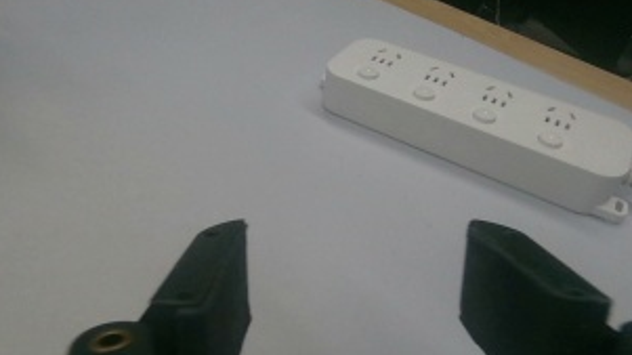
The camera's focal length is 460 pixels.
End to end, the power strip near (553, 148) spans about 192 millimetres.
